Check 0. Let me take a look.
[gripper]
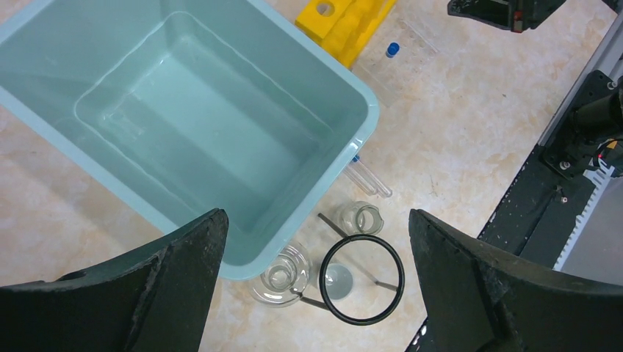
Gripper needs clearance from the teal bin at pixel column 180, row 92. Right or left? right
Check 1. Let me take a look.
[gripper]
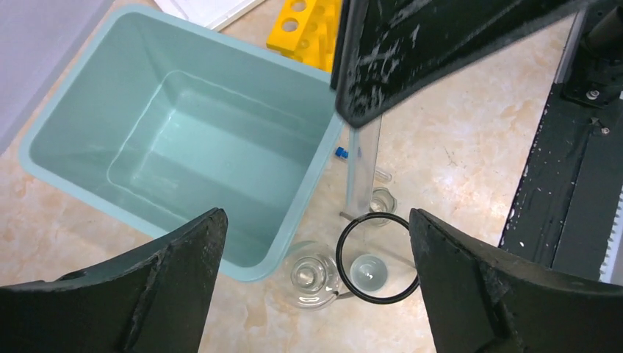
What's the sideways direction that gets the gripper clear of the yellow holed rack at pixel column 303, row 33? right
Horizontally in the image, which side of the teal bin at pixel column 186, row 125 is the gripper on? right
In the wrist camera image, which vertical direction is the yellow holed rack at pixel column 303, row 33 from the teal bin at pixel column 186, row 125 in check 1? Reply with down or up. up
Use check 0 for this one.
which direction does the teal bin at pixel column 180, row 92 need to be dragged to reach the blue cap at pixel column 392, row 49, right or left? right
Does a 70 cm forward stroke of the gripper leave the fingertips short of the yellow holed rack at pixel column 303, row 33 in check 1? nope
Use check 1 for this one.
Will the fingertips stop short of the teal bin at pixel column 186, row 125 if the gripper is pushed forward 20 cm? yep
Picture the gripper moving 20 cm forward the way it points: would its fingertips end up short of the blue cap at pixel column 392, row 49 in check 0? yep
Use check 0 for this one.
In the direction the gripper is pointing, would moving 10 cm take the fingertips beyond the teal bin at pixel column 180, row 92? nope
